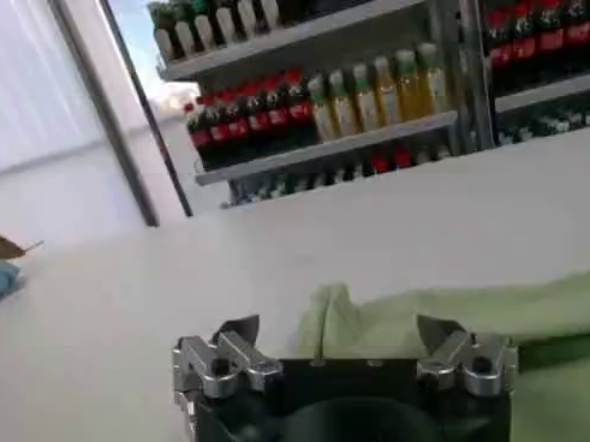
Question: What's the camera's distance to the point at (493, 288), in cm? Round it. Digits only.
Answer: 28

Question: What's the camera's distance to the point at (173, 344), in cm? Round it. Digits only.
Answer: 34

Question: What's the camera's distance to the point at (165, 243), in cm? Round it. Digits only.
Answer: 59

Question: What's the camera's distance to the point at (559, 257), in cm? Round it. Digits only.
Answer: 29

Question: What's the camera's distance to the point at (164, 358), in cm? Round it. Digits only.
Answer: 32

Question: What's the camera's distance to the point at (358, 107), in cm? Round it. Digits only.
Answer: 127

